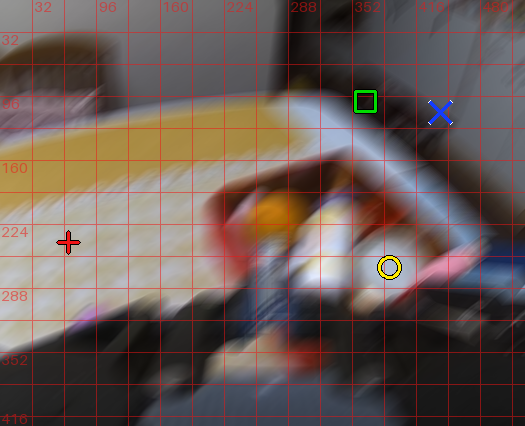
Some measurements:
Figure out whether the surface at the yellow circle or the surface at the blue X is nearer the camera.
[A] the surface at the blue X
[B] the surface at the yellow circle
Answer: B
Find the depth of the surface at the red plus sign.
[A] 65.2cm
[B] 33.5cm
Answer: B
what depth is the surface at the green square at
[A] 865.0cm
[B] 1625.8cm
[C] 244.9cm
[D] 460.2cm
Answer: C
